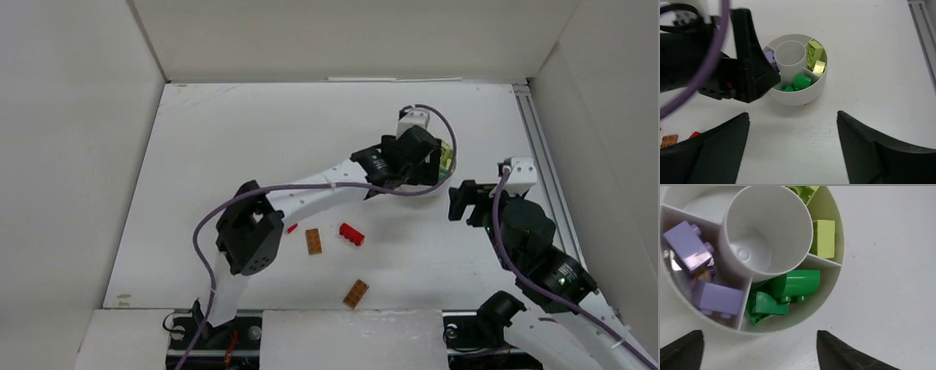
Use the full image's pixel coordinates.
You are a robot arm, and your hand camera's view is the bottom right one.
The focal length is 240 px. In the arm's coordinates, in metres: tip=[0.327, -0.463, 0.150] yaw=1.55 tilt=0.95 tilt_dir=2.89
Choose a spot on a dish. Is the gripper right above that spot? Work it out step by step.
Dish: at (698, 186)
Spot straight below the gripper: (746, 332)
Offset right in the image ≈ -0.035 m
Offset up in the image ≈ 0.127 m
Image right, in the arm's axes = (cos(yaw), sin(yaw)) = (cos(1.55), sin(1.55)) = (0.021, 1.000)
Image up, in the arm's axes = (-sin(yaw), cos(yaw)) = (-1.000, 0.021)
Move = offset right × image right + offset up × image up = -0.035 × (0.021, 1.000) + 0.127 × (-1.000, 0.021) = (-0.128, -0.032) m
New position = tip + move = (0.327, -0.463) + (-0.128, -0.032) = (0.199, -0.495) m
Length of the move = √((-0.128)² + (-0.032)²) = 0.132 m
Lined up (within 0.02 m)? 0.132 ≥ 0.02, so no
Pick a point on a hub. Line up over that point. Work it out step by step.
Hub: at (766, 226)
Spot straight below the gripper: (746, 332)
Offset right in the image ≈ 0.023 m
Offset up in the image ≈ 0.092 m
Image right, in the arm's axes = (cos(yaw), sin(yaw)) = (cos(1.55), sin(1.55)) = (0.021, 1.000)
Image up, in the arm's axes = (-sin(yaw), cos(yaw)) = (-1.000, 0.021)
Move = offset right × image right + offset up × image up = 0.023 × (0.021, 1.000) + 0.092 × (-1.000, 0.021) = (-0.092, 0.025) m
New position = tip + move = (0.327, -0.463) + (-0.092, 0.025) = (0.235, -0.438) m
Length of the move = √((-0.092)² + 0.025²) = 0.095 m
Already lined up (within 0.02 m)? 0.095 ≥ 0.02, so no
